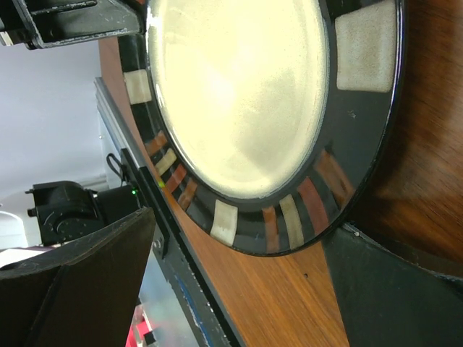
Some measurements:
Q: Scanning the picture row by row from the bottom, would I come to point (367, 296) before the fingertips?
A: yes
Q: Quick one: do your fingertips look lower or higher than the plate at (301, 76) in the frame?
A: lower
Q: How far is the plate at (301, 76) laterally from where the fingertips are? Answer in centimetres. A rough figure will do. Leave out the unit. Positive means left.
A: -3
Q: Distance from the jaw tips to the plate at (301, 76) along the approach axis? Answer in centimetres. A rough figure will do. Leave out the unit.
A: 4
